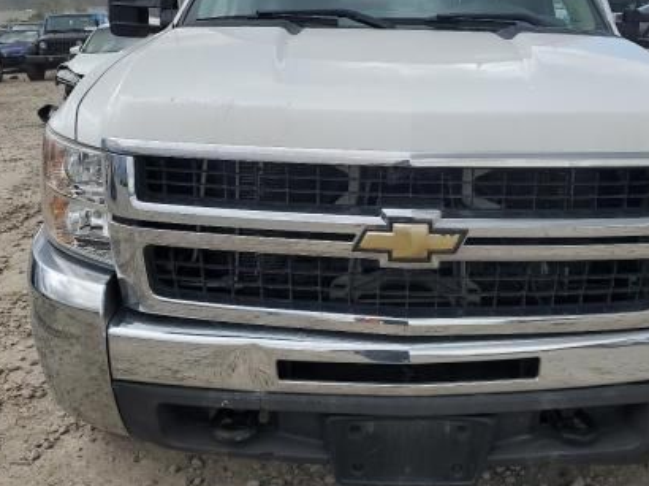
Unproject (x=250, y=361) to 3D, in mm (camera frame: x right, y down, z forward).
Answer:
(-197, 319, 2213)

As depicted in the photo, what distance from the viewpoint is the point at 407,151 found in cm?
205

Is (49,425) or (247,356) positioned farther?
(49,425)

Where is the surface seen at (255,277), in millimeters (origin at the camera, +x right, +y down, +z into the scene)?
(-191, 96, 2279)

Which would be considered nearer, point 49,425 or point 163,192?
point 163,192

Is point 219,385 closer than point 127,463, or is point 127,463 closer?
point 219,385

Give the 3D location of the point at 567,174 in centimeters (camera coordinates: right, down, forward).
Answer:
(66, -18, 213)

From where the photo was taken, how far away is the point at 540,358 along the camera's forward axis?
7.17 ft

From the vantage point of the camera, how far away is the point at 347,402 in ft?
7.25

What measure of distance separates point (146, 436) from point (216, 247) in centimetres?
62

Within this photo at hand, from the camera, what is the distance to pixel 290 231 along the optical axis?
2.14 meters

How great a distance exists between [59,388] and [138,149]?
0.78 metres

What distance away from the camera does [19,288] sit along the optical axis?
4.90 m

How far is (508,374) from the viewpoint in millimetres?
2237

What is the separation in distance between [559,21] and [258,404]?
2128mm

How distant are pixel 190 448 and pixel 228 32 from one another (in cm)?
148

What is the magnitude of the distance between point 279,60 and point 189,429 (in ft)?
3.71

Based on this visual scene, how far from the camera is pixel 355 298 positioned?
2245 millimetres

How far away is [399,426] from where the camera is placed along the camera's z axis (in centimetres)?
224

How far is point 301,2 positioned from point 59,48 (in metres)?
18.9

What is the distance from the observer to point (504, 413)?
2250 mm
